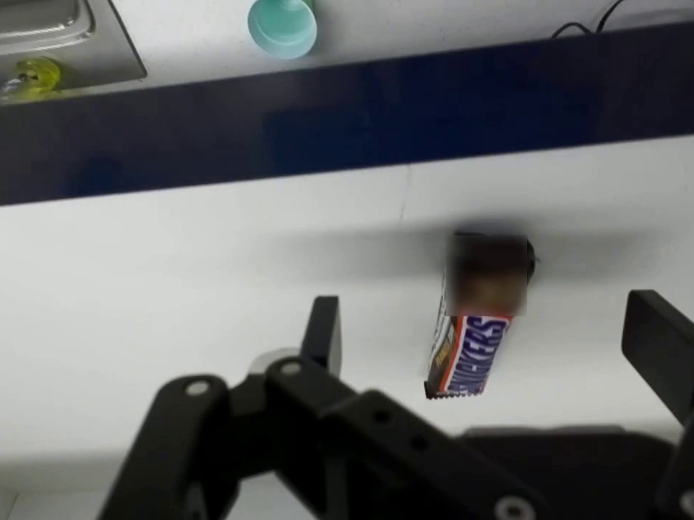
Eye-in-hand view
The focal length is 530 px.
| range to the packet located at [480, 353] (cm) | 22.6 |
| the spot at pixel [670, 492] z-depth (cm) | 6.9 |
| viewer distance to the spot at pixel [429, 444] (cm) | 8.4 |
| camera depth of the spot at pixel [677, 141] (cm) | 17.5 |
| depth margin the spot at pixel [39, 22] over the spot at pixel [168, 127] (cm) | 64.8 |
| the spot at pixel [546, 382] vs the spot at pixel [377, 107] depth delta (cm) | 9.3 |
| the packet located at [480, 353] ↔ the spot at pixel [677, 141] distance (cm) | 11.1 |
